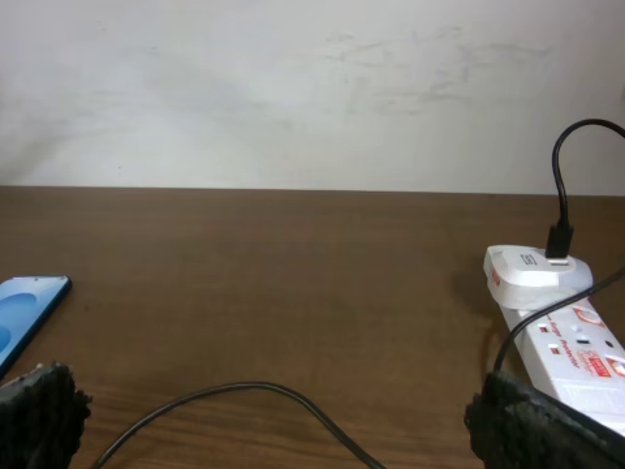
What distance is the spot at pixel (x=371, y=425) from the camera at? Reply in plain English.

Roughly 285 mm.

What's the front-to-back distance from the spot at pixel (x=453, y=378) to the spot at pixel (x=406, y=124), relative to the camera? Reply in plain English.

Just about 252 mm.

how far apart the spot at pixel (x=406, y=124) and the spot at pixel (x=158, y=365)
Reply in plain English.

430 mm or so.

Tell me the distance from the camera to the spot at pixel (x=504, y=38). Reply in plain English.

That's 517 mm.

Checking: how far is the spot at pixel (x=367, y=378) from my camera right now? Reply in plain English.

Roughly 320 mm.

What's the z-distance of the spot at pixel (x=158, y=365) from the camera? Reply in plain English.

I'd estimate 328 mm.

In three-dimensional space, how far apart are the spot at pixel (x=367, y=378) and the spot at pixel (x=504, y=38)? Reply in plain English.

Estimated: 436 mm.

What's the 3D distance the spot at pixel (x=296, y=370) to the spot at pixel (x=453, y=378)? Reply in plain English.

Roughly 117 mm.

